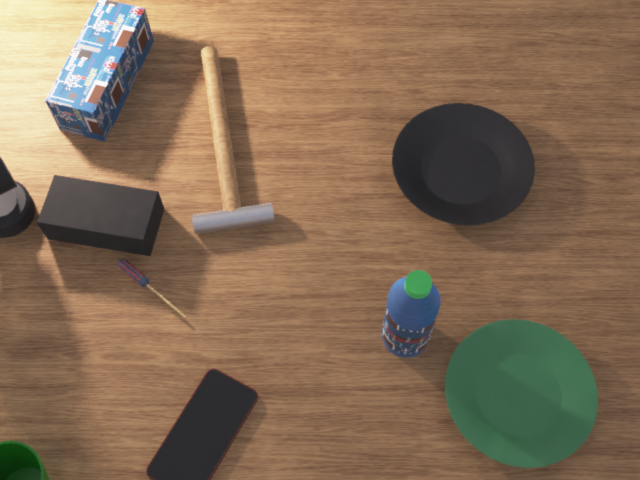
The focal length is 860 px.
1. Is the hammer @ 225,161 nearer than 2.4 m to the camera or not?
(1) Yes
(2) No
1
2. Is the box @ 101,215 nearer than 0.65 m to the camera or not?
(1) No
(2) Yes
1
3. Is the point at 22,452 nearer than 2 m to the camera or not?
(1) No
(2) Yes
2
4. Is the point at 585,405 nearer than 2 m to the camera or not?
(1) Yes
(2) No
1
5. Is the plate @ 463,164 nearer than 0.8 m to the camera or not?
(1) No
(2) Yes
1
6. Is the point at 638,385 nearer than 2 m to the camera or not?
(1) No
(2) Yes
2
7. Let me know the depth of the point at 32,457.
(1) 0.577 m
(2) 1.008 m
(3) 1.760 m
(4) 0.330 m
2
